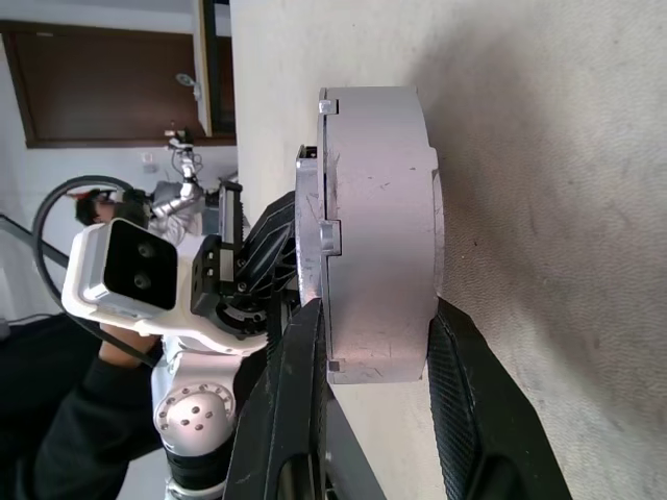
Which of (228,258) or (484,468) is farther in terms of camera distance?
(228,258)

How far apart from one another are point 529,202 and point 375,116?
0.04 metres

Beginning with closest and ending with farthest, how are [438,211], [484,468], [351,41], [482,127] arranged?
[484,468] < [438,211] < [482,127] < [351,41]

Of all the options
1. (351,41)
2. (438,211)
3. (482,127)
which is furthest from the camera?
(351,41)

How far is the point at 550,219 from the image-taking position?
96 mm

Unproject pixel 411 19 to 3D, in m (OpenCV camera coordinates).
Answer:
(0.030, -0.084, 0.150)

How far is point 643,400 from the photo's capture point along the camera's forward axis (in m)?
0.08

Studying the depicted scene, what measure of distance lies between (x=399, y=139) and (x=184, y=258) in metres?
0.17

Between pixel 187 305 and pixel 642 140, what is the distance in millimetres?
194

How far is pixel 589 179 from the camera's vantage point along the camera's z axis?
8.6cm

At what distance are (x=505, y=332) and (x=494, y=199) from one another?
3.8 cm

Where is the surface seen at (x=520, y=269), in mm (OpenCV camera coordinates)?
(50, 5, 108)

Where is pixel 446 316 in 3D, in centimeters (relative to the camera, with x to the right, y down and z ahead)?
(2.4, 1.4, 8.3)

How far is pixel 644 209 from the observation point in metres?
0.08

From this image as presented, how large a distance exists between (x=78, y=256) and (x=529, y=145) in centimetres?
19.7

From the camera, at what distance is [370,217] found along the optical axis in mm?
85

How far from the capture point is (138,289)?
0.19 meters

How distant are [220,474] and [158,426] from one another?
0.07 m

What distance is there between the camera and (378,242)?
85mm

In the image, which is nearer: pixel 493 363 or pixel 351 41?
pixel 493 363

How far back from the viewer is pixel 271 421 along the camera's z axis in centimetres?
6.5

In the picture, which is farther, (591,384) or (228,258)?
(228,258)

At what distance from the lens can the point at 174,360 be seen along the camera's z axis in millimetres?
267
